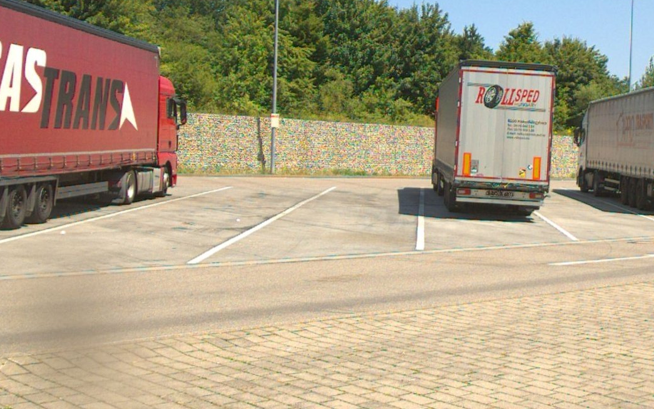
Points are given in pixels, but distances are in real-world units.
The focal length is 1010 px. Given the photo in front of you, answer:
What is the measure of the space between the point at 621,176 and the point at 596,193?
4870 mm

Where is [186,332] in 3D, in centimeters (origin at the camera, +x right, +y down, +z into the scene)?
(-121, 106, 907)

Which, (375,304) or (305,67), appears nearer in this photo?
(375,304)

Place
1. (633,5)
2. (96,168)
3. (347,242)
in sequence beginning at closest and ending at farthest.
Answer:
(347,242) → (96,168) → (633,5)

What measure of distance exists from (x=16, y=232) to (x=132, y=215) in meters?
4.67

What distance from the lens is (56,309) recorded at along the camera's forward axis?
35.0ft

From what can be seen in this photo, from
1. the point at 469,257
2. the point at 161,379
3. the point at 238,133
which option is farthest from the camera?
the point at 238,133

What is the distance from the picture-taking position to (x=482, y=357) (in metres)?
7.41

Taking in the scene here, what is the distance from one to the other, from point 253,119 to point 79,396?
4289cm

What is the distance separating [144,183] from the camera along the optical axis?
91.1ft

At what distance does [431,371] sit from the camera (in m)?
6.93

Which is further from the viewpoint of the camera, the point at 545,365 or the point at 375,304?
the point at 375,304

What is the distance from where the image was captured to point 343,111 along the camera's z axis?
183 feet

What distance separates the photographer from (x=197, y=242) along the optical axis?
1875 centimetres

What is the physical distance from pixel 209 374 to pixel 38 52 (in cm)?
1445

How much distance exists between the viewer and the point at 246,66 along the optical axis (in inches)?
2008

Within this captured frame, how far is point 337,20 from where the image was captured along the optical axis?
57.1 m

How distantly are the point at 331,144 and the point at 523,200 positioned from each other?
2572cm

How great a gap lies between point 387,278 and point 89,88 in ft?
37.4

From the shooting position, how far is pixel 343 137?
52.3 meters

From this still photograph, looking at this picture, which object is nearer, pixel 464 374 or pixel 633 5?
pixel 464 374

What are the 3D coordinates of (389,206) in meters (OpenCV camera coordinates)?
(1.89, 0.05, 30.48)

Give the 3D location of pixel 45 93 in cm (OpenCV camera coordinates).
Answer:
(-546, -209, 2045)
